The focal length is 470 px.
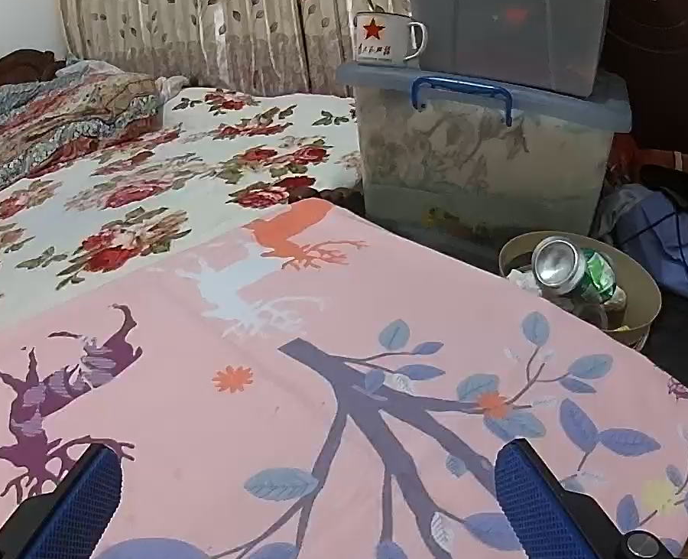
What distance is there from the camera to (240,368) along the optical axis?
375 mm

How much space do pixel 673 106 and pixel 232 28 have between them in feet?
4.912

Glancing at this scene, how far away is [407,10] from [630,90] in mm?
714

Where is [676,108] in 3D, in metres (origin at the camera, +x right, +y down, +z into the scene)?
(0.994, -0.531, 1.073)

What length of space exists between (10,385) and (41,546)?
0.395 meters

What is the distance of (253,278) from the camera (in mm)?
506

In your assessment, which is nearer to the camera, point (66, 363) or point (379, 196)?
point (66, 363)

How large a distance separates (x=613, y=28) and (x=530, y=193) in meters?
0.992

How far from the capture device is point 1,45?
5.475ft

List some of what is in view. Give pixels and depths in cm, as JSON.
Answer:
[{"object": "star mug", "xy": [389, 37], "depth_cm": 66.3}, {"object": "pink-clothed table", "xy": [248, 420], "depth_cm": 32.5}, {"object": "round tan bin", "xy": [641, 297], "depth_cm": 51.0}]

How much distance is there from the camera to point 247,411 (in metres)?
0.333

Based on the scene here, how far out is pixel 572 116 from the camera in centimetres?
55.4

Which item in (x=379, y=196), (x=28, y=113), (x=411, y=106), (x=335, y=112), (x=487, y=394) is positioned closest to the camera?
(x=487, y=394)

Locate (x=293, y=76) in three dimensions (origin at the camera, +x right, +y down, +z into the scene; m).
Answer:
(-0.163, -0.708, 1.517)

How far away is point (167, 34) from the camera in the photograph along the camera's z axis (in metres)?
1.619

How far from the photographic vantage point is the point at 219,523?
250 mm

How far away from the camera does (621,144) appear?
117.4 cm

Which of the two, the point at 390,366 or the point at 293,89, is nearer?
the point at 390,366
